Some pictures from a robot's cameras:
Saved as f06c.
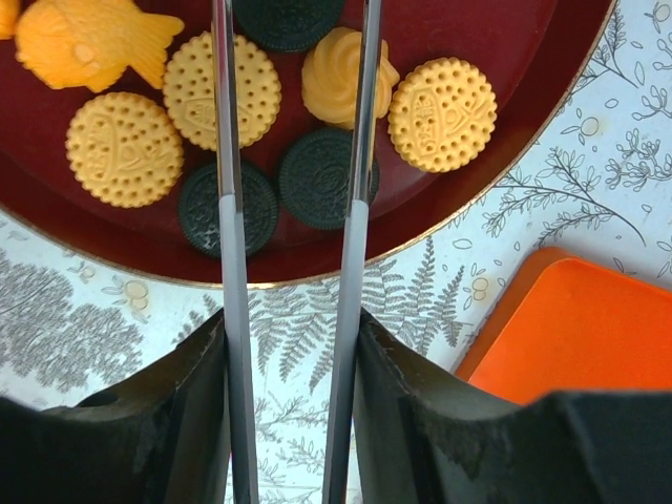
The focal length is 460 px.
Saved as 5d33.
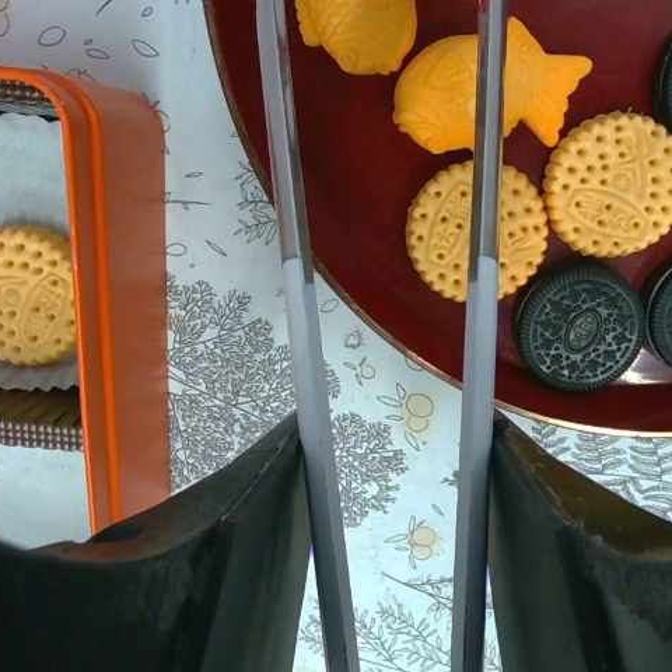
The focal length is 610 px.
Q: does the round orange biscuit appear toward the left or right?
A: Right.
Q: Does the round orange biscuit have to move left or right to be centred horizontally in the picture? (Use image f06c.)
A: Right.
